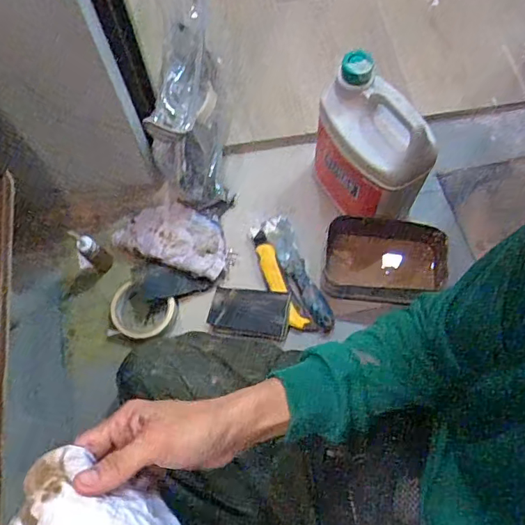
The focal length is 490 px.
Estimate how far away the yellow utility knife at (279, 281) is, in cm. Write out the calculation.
Opposite edges: (251, 230), (302, 331)
Actual size parallel to the image plane ≈ 17.6 cm
Apparent size = sqrt((302 - 251)^2 + (331 - 230)^2) = 113 px
Depth = focal length * actual size / apparent size = 490 * 17.6 / 113 = 76.3 cm
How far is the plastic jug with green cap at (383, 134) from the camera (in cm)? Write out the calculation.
Opposite edges: (364, 50), (365, 217)
Actual size parallel to the image plane ≈ 23.7 cm
Apparent size = sqrt((365 - 364)^2 + (217 - 50)^2) = 167 px
Depth = focal length * actual size / apparent size = 490 * 23.7 / 167 = 69.5 cm
